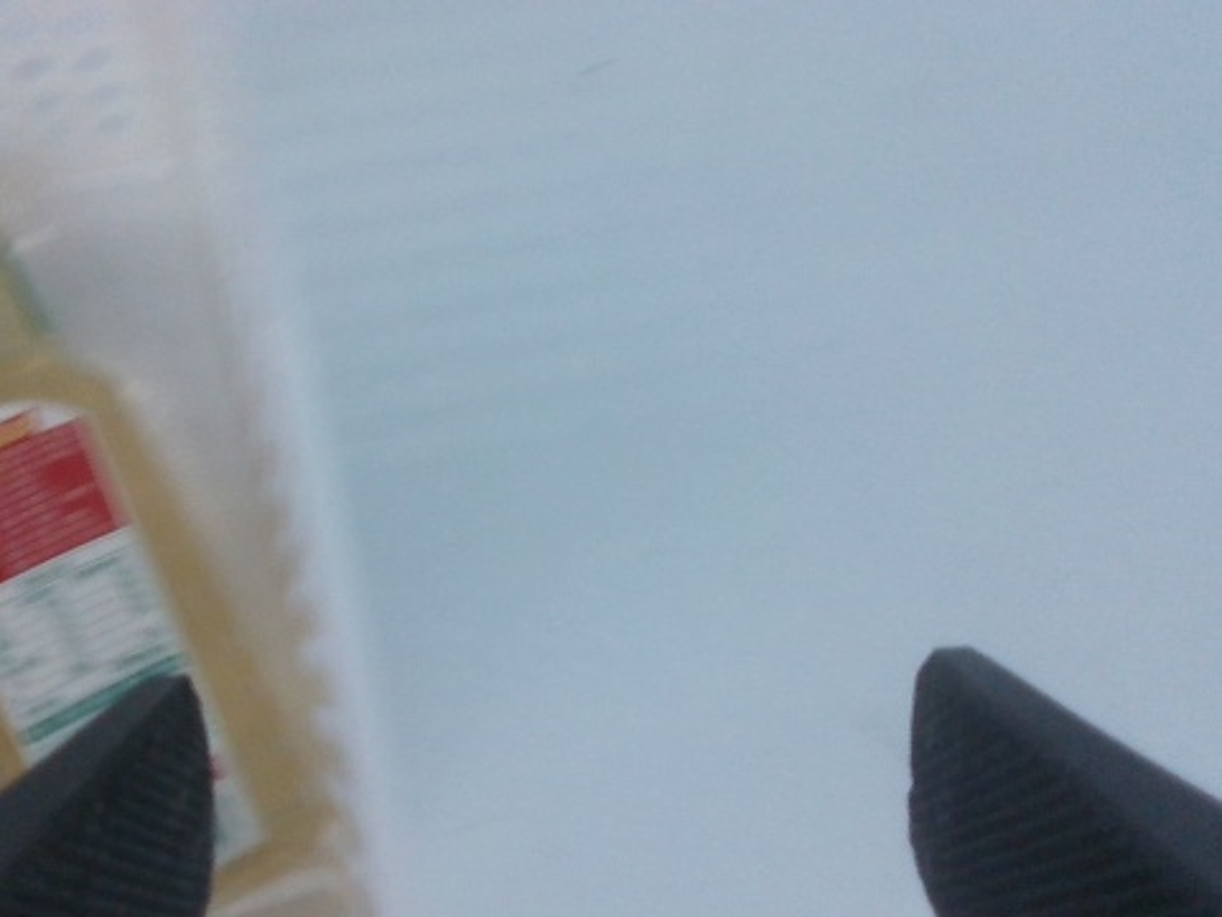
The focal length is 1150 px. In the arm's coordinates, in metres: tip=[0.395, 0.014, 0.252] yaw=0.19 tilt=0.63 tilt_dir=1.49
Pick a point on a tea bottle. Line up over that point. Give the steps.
Tea bottle: pixel (34, 538)
Where the gripper would land: (408, 751)
Gap right in the image: about -0.087 m
Gap up in the image: about 0.047 m
Image right, in the arm's axes = (cos(yaw), sin(yaw)) = (cos(0.19), sin(0.19)) = (0.982, 0.189)
Image up, in the arm's axes = (-sin(yaw), cos(yaw)) = (-0.189, 0.982)
Move = gap right * image right + gap up * image up = -0.087 * (0.982, 0.189) + 0.047 * (-0.189, 0.982) = (-0.094, 0.030) m
New position = tip + move = (0.395, 0.014) + (-0.094, 0.030) = (0.301, 0.044) m
Distance to move = sqrt((-0.094)^2 + 0.030^2) = 0.099 m
Already lined up (within 0.02 m)? 0.099 >= 0.02, so no
